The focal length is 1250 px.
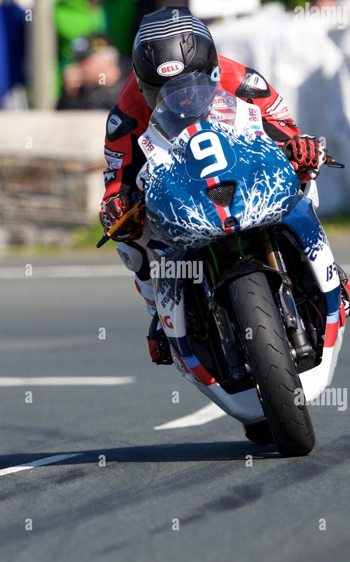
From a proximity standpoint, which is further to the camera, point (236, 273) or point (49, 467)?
point (49, 467)

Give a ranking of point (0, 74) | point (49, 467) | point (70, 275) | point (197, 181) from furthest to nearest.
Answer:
point (0, 74)
point (70, 275)
point (49, 467)
point (197, 181)

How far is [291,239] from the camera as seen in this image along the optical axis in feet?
17.0

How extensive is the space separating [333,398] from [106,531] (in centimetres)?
302

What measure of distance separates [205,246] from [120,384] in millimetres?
3479

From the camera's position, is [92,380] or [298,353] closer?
[298,353]

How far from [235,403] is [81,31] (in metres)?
10.3

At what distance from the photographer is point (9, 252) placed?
14076 mm

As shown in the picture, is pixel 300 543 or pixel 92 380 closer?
pixel 300 543

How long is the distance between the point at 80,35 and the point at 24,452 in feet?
30.2

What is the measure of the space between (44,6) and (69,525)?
11.4 meters

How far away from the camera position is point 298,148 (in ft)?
16.9

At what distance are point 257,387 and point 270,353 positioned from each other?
0.48ft

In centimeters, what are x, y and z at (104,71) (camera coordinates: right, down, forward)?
(-78, -231, 1384)

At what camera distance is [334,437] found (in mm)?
5852

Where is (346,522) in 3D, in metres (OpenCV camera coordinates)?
(0.58, 0.81, 4.22)

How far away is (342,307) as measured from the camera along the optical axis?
17.9 feet

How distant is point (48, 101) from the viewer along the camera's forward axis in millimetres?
15727

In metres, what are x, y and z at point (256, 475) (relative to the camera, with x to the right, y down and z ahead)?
(0.32, 0.77, 4.95)

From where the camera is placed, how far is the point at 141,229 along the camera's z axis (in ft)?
17.5

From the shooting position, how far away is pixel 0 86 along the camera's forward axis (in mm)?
15456

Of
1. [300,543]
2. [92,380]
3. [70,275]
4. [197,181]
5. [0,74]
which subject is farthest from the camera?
[0,74]

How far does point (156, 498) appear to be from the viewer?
4734 millimetres
